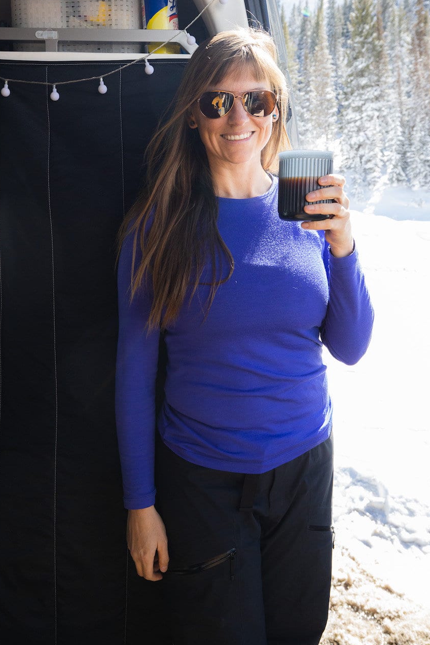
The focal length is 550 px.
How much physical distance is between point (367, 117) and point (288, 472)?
17.4 metres

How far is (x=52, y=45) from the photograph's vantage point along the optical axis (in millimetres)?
1574

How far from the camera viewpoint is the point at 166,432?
1.30m

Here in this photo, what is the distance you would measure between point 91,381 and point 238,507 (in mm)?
619

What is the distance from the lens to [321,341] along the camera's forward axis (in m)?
1.36

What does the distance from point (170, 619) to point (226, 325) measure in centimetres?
68

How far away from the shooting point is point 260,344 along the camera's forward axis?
1.19 metres

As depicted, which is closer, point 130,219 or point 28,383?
point 130,219

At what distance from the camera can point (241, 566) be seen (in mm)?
1229

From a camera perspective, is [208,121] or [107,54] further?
[107,54]

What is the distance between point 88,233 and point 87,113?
0.36 m

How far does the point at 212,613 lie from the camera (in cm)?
121

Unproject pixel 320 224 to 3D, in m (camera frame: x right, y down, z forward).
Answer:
(0.21, -0.20, 1.09)

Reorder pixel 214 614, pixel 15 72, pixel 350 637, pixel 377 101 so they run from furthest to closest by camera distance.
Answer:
pixel 377 101
pixel 350 637
pixel 15 72
pixel 214 614

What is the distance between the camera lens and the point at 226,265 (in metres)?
1.18

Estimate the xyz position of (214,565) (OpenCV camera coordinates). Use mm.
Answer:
(-4, 517, 1221)

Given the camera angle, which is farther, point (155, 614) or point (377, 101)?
point (377, 101)

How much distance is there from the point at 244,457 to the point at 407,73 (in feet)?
59.5

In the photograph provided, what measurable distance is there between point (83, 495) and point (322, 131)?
16619 millimetres

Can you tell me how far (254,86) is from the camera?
1219 millimetres

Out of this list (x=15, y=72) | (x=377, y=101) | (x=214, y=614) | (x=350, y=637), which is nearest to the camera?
(x=214, y=614)

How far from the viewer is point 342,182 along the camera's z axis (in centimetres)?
110

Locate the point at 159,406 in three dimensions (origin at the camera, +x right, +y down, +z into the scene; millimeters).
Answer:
(-159, 238, 1587)
